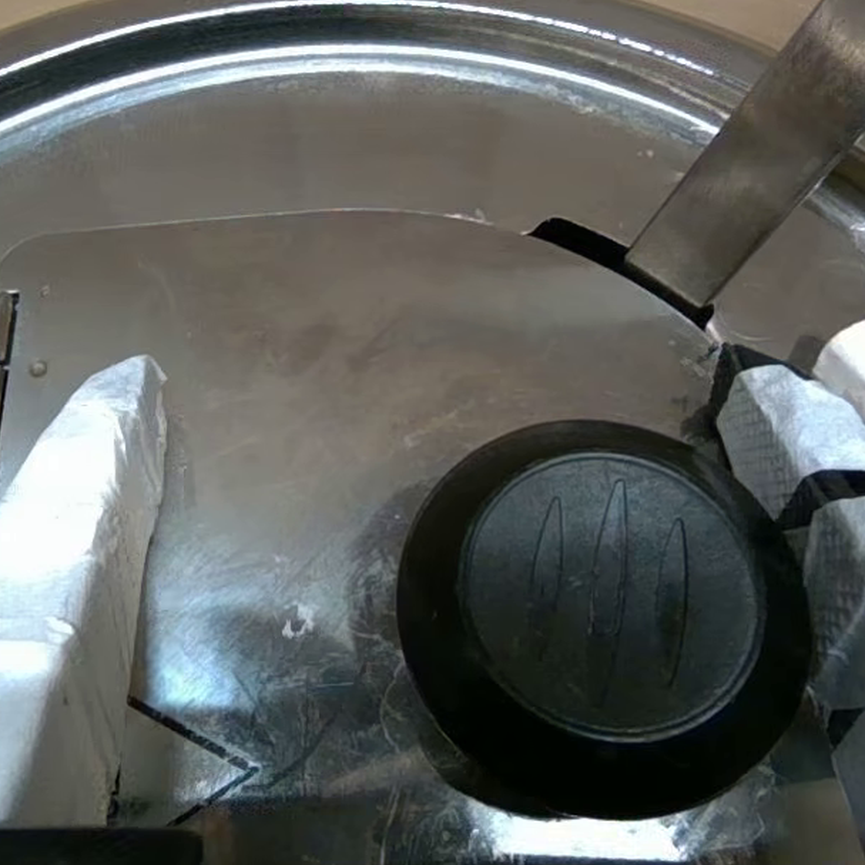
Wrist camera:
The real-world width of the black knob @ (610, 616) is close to 1.6 inches.
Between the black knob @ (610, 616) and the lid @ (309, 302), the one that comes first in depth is the black knob.
